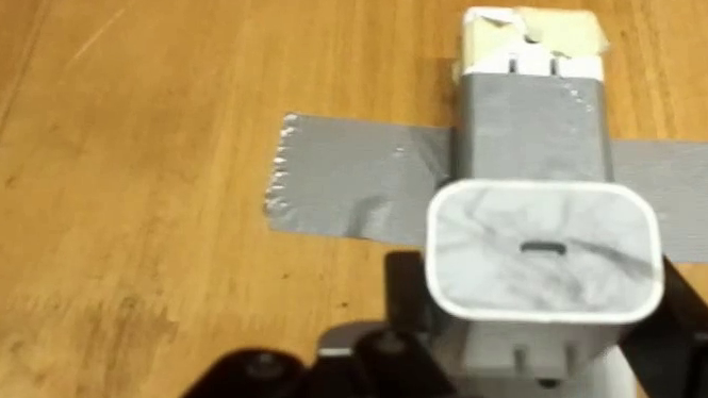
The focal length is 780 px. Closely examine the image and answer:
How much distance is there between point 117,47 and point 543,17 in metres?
0.15

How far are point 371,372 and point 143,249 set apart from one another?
0.503 ft

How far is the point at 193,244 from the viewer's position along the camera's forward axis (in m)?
0.25

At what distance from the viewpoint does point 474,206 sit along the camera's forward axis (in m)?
0.15

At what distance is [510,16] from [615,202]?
13.2 centimetres

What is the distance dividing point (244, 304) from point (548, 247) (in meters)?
0.12

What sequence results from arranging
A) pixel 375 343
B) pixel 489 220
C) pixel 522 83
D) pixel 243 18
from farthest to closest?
pixel 243 18 → pixel 522 83 → pixel 489 220 → pixel 375 343

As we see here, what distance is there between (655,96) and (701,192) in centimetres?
4.3

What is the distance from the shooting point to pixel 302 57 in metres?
0.29

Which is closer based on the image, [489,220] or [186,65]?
[489,220]

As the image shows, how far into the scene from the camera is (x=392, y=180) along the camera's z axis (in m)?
0.26

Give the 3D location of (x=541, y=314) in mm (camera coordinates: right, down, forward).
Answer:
(34, 21, 137)

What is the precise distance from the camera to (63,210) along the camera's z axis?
26.2 centimetres

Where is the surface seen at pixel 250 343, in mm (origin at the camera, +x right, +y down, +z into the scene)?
(-30, 43, 231)

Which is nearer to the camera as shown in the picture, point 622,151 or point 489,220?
point 489,220

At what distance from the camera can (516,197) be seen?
14.8cm

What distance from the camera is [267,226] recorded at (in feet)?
0.83

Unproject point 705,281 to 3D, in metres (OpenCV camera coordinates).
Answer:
(0.109, 0.025, 0.234)

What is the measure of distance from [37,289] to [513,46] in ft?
0.55

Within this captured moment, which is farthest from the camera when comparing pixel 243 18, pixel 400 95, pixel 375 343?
pixel 243 18

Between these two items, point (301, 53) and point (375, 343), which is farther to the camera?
point (301, 53)

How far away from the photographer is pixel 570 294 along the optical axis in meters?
0.14

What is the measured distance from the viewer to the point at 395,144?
270mm
